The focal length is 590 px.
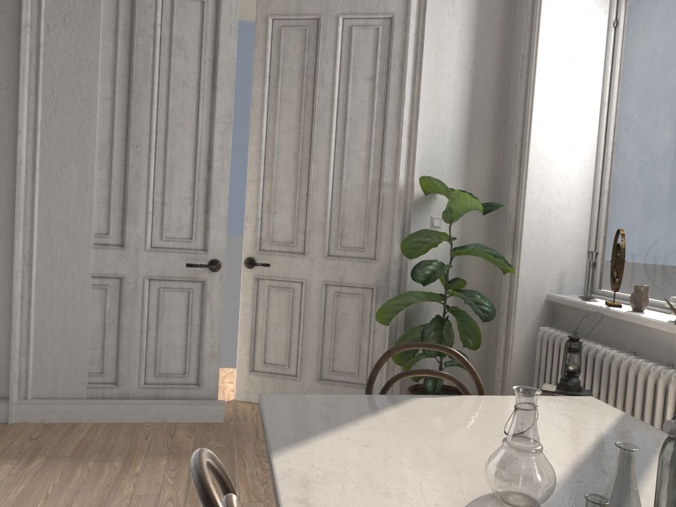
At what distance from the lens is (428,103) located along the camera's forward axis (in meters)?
3.83

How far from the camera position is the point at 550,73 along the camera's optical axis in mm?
3586

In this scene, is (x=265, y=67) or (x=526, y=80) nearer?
(x=526, y=80)

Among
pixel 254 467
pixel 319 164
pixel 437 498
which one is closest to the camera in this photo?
pixel 437 498

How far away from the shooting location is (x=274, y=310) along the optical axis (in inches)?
161

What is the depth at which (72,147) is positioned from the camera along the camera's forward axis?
11.3 feet

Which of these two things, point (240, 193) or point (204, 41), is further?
point (240, 193)

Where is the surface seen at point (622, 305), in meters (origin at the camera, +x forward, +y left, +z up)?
(3.29, -1.60, -0.26)

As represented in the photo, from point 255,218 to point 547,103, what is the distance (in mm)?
2032

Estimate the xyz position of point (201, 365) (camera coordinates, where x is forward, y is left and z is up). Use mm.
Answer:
(3698, 865, -675)

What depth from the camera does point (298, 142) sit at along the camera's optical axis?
3988 millimetres

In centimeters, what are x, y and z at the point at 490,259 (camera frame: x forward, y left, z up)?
(351, -92, 0)

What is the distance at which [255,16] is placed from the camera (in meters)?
4.02

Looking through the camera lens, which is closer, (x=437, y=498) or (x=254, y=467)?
(x=437, y=498)

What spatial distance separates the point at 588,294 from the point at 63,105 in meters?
3.39

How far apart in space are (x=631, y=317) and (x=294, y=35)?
2727mm

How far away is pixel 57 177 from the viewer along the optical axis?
3.44m

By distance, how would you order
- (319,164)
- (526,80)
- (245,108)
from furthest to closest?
(245,108) > (319,164) > (526,80)

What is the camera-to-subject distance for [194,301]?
3.68 metres

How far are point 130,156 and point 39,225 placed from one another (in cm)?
66

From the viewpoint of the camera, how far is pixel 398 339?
3.70 m

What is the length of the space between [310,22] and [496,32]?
1.24 m

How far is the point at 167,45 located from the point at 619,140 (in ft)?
9.17
